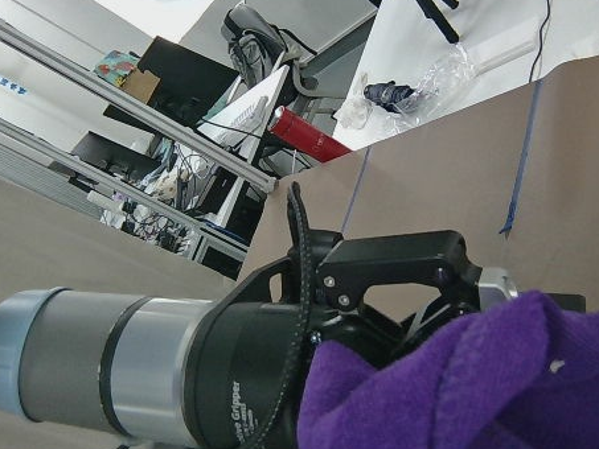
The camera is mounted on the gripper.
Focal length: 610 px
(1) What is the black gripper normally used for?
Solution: Grasping and holding objects
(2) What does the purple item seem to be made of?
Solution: It seems to be made of soft, fuzzy fabric.
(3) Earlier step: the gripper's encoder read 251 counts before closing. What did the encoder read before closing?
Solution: The encoder read 251 counts before the gripper closed.
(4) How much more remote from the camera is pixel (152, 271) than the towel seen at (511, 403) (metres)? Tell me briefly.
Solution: Pixel (152, 271) sits 1.671 m further back.
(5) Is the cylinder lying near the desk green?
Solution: No, it's red.
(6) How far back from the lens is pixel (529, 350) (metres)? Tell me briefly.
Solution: The camera is 0.156 m from pixel (529, 350).
